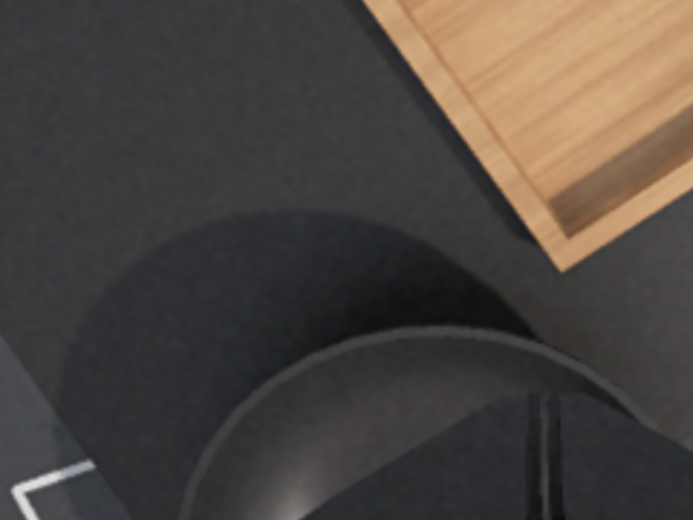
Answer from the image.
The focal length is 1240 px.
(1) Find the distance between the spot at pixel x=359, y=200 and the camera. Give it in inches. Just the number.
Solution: 16
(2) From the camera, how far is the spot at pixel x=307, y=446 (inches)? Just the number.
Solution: 17
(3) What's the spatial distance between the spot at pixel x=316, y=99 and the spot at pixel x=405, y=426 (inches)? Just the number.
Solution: 5
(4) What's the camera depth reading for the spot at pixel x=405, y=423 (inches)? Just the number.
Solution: 17
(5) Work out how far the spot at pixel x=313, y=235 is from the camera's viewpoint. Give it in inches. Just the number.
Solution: 16
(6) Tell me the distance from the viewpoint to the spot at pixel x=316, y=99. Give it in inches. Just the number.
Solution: 16
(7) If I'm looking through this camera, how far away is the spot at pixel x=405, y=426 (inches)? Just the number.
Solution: 17
